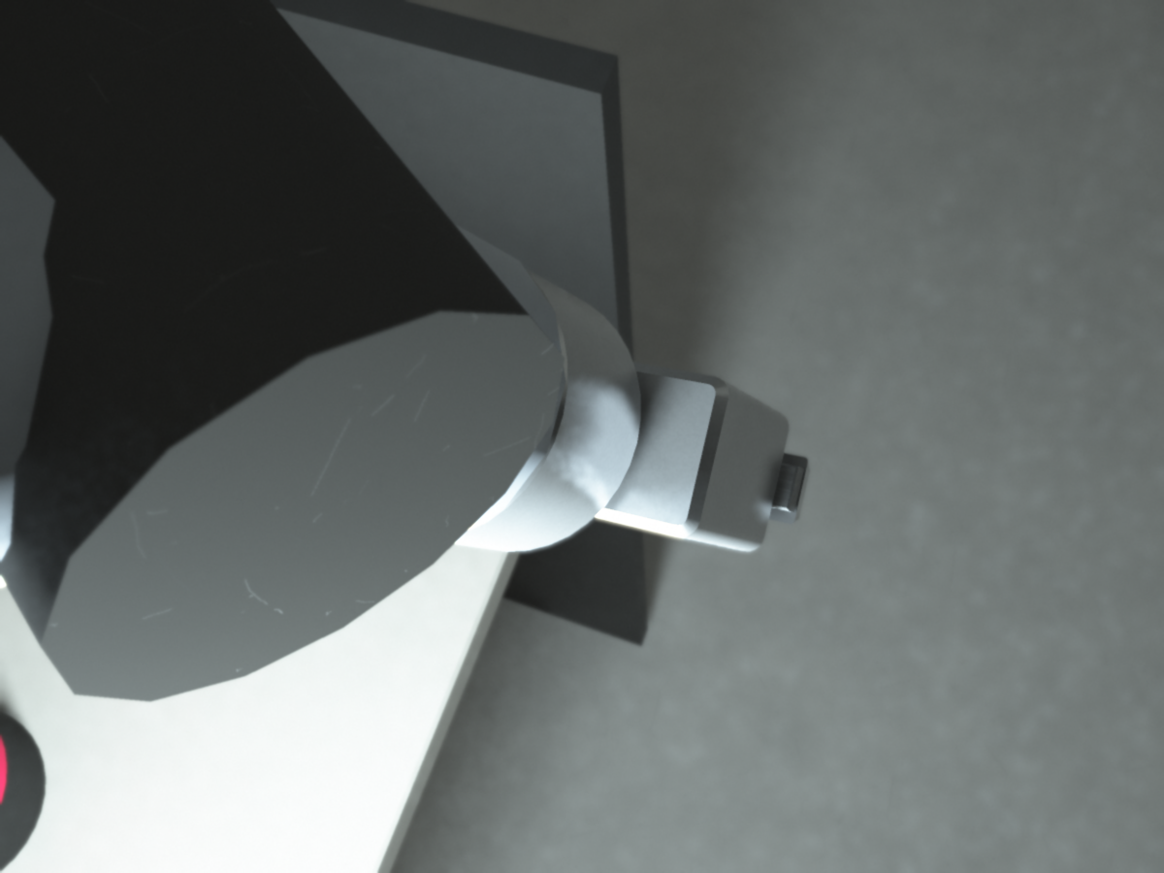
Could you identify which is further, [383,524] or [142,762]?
[142,762]

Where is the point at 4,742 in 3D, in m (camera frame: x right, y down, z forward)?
(-0.263, 0.139, 0.579)

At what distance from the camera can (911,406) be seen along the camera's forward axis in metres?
1.436

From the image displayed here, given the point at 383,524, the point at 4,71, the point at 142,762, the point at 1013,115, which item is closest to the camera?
the point at 4,71

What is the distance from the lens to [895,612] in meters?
1.345

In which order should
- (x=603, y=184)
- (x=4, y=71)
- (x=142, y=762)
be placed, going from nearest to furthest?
(x=4, y=71) → (x=603, y=184) → (x=142, y=762)

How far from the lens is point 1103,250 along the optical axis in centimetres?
149.9

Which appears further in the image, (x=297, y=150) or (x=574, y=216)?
(x=574, y=216)

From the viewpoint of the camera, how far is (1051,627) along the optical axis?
4.360 feet

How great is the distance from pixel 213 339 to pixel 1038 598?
1.318 metres

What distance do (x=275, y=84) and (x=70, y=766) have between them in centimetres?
52.6

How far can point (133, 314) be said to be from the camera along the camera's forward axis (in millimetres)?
148

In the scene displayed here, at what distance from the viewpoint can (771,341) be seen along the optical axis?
1.478 meters

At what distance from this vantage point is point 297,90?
0.578 feet

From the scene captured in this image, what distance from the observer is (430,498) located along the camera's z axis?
196 millimetres

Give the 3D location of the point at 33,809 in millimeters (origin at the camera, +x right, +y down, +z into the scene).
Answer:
(-257, 175, 595)

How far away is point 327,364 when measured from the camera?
148 mm

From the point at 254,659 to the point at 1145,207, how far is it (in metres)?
1.535

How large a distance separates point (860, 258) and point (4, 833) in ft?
3.865

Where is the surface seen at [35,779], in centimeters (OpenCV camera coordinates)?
(-25.7, 16.2, 59.8)

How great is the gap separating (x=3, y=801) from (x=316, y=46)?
36.2 cm

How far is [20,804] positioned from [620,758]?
31.29 inches
